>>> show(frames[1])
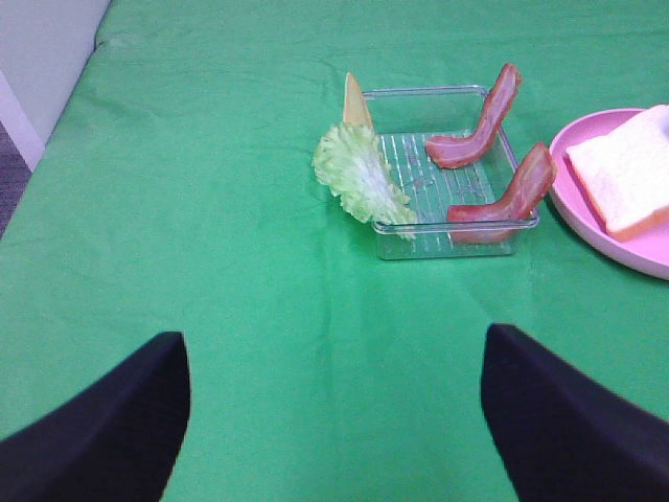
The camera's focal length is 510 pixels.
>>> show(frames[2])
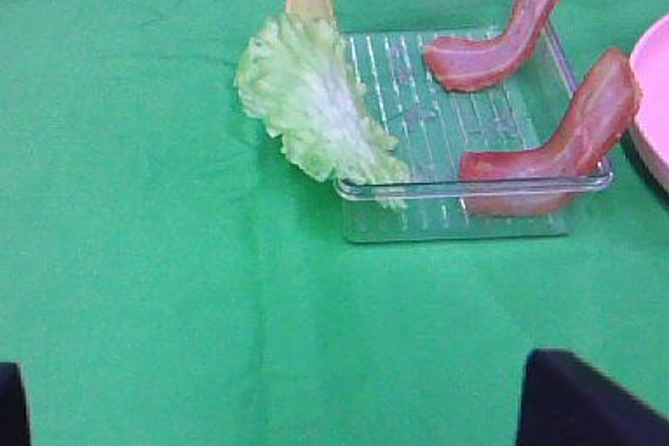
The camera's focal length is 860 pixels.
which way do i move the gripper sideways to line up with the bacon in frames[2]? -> right
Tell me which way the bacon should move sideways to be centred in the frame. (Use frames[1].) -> left
